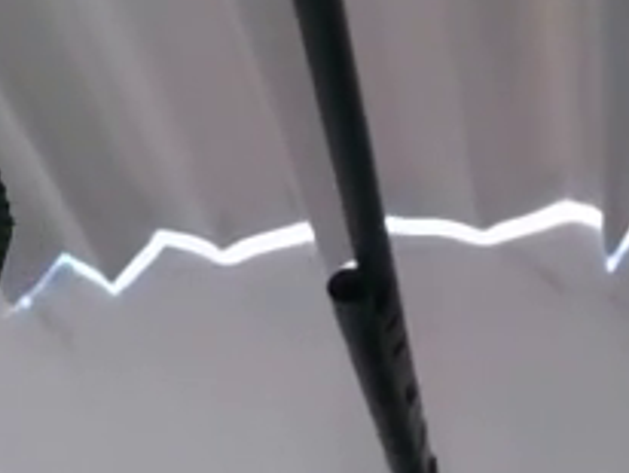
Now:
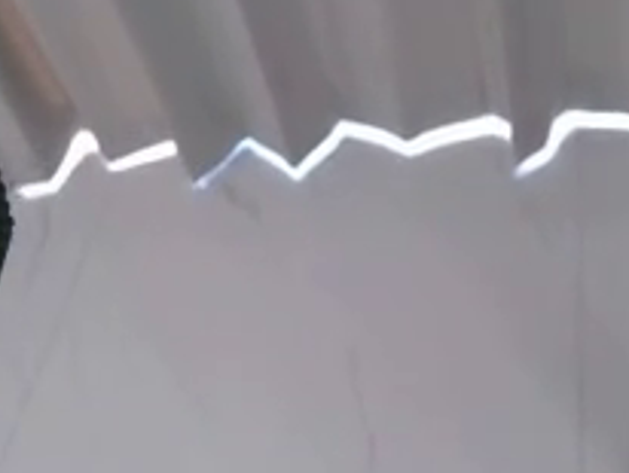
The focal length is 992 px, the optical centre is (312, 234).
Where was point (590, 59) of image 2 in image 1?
[390, 170]
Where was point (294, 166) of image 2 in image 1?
[111, 280]
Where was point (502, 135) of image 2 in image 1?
[313, 245]
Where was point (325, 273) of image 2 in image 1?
[132, 402]
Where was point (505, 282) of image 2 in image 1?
[312, 406]
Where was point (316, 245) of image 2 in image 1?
[125, 372]
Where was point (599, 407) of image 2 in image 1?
out of view
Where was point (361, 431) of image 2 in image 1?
out of view
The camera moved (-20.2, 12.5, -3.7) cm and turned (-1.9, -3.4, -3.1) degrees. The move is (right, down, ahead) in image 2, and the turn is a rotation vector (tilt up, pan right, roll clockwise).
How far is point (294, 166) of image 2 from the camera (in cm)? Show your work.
Match in image 1: (111, 280)
Lens distortion: small
Without the rotation = (111, 280) rotated by (1.9, 3.4, 3.1) degrees = (170, 238)
Shift in x = 170 - 294 = -124 px
Pixels from centre = 170 - 312 = -142 px
Depth = (focal length · move right - pixels from centre · move ahead) / shift = (992 · (-20.2) - (-142) · (-3.7)) / (-124) = (-20038.4 - 525.4) / (-124) = -20563.8 / (-124) = 165.8 cm
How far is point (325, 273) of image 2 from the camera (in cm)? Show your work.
Match in image 1: (132, 402)
Lens distortion: small
Without the rotation = (132, 402) rotated by (1.9, 3.4, 3.1) degrees = (185, 359)
Shift in x = 185 - 325 = -140 px
Pixels from centre = 185 - 312 = -127 px
Depth = (focal length · move right - pixels from centre · move ahead) / shift = (992 · (-20.2) - (-127) · (-3.7)) / (-140) = (-20038.4 - 469.9) / (-140) = -20508.3 / (-140) = 146.5 cm
